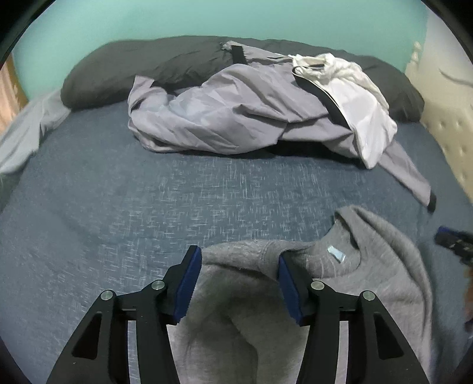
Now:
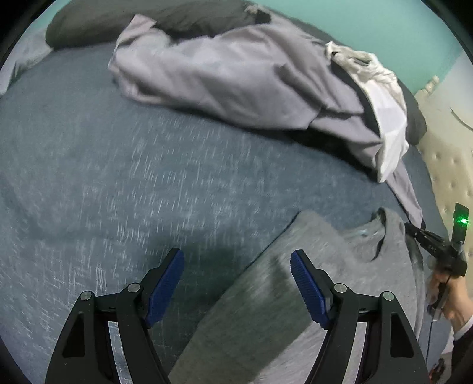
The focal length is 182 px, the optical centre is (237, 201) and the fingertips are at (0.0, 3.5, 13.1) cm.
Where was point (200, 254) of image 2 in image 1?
[204, 241]
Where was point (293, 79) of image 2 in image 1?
[251, 111]
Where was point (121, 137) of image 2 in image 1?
[150, 177]
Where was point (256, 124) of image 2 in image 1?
[237, 151]
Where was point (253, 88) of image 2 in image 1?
[223, 128]
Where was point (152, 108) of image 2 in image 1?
[167, 155]
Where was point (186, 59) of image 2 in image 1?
[180, 116]
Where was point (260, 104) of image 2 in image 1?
[233, 137]
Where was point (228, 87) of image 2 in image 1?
[208, 132]
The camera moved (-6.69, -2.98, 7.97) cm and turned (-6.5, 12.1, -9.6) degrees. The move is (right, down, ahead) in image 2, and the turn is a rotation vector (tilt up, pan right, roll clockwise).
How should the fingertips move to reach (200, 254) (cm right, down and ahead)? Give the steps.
Same point in image 1: (204, 241)
Lens distortion: small
Corrected for the turn = (204, 241) rotated by (6.5, -12.1, 9.6) degrees = (158, 212)
Parallax in x = 158 - 200 = -42 px
Pixels from centre = 158 - 237 = -79 px
Depth = (focal length × move right - pixels from centre × move ahead) / parallax = (182 × (-6.69) - (-79) × 7.97) / (-42) = (-1217.58 - (-629.63)) / (-42) = -587.95 / (-42) = 14.0 cm
Right of the camera ≈ -3.0 cm
Down from the camera ≈ 4.3 cm
Offset = (right, down, depth) - fingertips = (-3.0, 4.3, 14.0) - (0.0, 3.5, 13.1) = (-3.0, 0.8, 0.9) cm
Would closing now pinch that exact spot? maybe
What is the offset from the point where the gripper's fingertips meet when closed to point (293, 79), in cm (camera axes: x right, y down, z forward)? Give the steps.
Same point in image 1: (251, 111)
Lens distortion: too large to triangulate
Depth ≈ 15.6 cm
Right of the camera ≈ 5.9 cm
Down from the camera ≈ -13.1 cm
Offset = (right, down, depth) - fingertips = (5.9, -13.1, 15.6) - (0.0, 3.5, 13.1) = (5.9, -16.6, 2.5) cm
Would closing now pinch that exact spot? no
